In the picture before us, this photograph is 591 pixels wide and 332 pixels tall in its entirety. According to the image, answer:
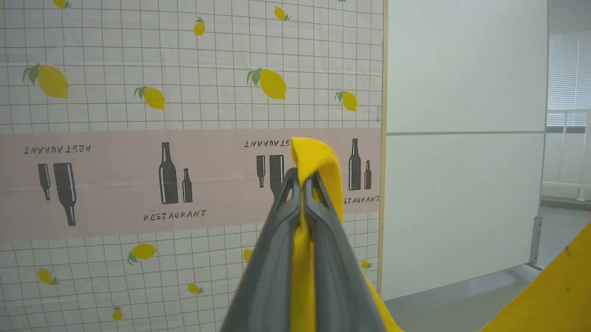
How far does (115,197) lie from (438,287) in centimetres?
147.8

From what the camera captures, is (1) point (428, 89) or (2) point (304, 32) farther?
(1) point (428, 89)

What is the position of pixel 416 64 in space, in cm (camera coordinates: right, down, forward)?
(54.0, -40.2, 97.0)

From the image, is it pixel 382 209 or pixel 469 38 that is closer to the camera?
pixel 382 209

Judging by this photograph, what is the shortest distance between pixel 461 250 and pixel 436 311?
0.329 m

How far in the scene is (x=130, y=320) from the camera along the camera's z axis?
25.75 inches

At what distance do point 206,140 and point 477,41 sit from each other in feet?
4.236

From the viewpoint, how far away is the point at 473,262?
1154 millimetres

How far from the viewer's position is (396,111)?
3.187ft

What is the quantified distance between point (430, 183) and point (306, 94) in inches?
29.80

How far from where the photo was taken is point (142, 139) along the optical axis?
61.3 centimetres

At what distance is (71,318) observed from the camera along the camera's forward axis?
2.019 ft

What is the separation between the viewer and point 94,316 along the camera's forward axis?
63.0 cm

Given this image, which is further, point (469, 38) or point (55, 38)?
point (469, 38)

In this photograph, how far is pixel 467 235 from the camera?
3.692 ft

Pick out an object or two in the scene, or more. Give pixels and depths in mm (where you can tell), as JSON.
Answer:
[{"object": "printed sheet", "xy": [138, 115], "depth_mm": 604}, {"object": "window blind", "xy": [568, 60]}, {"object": "white wall", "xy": [461, 184], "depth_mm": 1085}]

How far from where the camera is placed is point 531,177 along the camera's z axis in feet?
3.912

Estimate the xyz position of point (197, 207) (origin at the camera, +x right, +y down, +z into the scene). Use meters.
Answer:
(-0.281, 0.151, 0.665)
